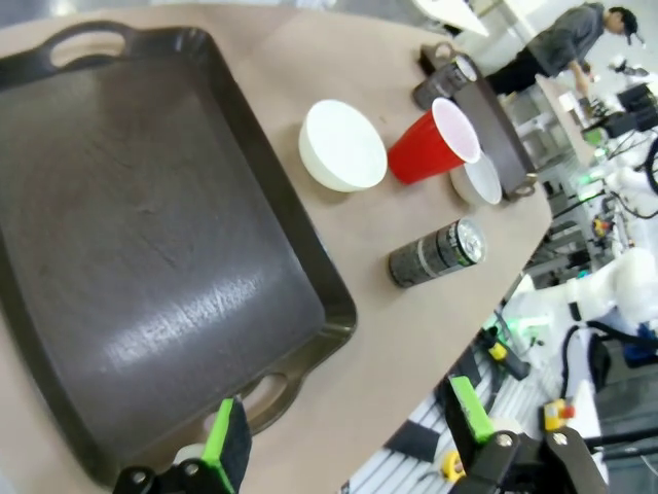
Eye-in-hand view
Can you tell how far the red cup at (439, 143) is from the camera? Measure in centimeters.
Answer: 43.7 cm
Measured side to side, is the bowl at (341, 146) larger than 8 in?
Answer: no
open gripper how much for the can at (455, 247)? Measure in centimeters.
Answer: 4.7 cm
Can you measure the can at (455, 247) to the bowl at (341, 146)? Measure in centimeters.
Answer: 16.4 cm
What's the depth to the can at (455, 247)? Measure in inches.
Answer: 14.5 in
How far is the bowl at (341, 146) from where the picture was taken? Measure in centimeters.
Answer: 39.9 cm
